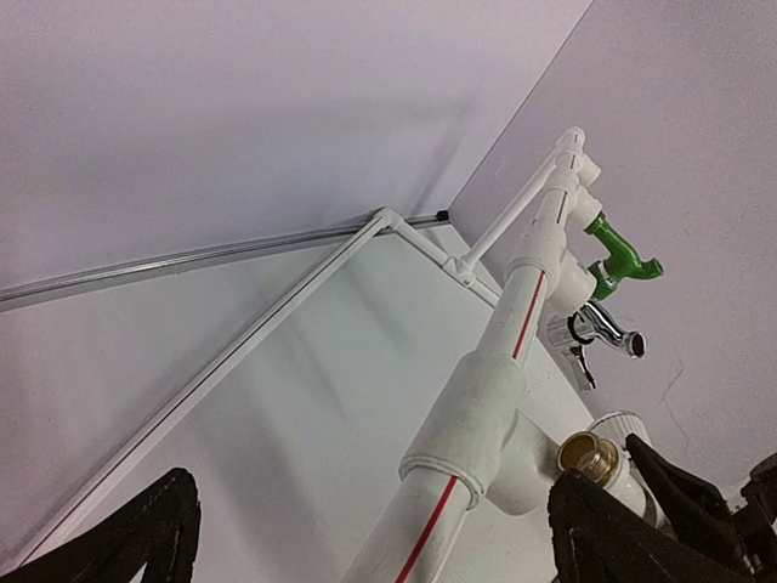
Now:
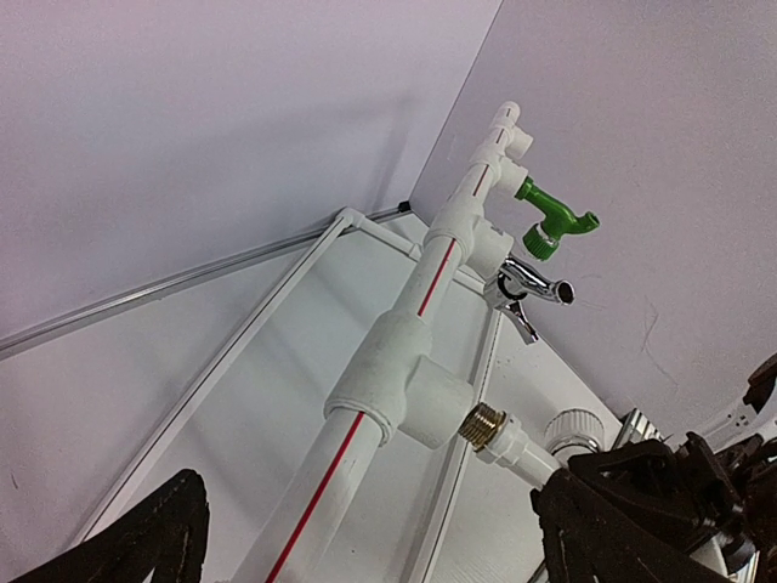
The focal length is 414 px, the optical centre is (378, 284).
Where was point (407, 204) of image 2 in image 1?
[445, 214]
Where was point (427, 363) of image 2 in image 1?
[523, 419]
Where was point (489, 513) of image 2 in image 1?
[490, 547]
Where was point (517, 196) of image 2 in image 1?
[587, 230]
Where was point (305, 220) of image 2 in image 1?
[342, 214]
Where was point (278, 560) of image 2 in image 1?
out of view
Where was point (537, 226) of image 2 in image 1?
[599, 264]
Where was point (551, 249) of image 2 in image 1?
[609, 290]
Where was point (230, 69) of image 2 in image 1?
[296, 41]
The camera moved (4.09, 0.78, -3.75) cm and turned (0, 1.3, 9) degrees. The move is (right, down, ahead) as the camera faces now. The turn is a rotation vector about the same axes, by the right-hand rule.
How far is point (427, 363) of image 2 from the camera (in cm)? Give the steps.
Match in image 1: (523, 419)
Lens distortion: too large to triangulate
Depth ~ 19.5 cm
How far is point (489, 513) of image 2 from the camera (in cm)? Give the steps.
Match in image 1: (490, 547)
Lens distortion: too large to triangulate
Depth ~ 54.7 cm
